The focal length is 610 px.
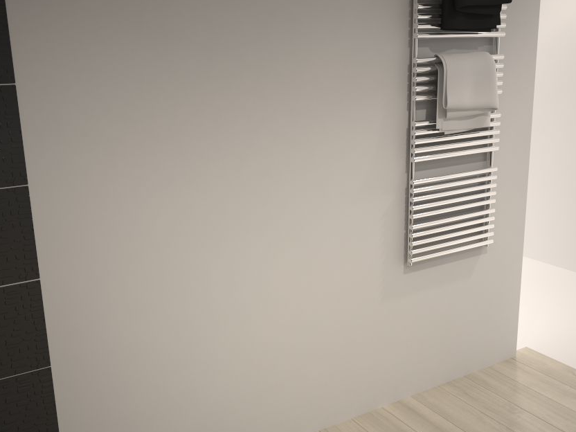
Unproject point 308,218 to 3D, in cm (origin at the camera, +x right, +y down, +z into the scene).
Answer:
(7, 1, 223)

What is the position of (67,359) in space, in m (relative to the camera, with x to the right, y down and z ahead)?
(-0.68, 0.44, 1.86)

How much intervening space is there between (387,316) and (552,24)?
2.59m

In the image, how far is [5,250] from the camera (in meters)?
1.70

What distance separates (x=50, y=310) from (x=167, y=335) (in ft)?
1.31

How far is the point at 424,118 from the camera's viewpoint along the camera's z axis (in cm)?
242

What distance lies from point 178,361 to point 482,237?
1.41m

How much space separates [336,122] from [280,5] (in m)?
0.46

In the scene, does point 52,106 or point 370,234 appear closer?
point 52,106

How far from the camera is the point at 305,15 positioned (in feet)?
6.74

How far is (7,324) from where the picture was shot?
68.7 inches

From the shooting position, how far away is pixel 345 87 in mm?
2201

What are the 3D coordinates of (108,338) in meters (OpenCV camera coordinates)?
(-0.57, 0.39, 1.92)

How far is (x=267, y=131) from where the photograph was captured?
6.79 ft

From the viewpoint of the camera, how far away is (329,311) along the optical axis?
237 centimetres

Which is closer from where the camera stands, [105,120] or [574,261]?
[105,120]

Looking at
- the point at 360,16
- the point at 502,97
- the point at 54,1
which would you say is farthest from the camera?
the point at 502,97

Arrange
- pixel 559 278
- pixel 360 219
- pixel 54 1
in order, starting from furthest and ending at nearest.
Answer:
1. pixel 559 278
2. pixel 360 219
3. pixel 54 1

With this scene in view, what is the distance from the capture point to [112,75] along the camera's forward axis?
1.76m

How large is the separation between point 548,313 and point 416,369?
49.0 inches

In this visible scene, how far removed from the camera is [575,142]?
4030 mm

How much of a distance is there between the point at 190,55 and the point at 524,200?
1.74m
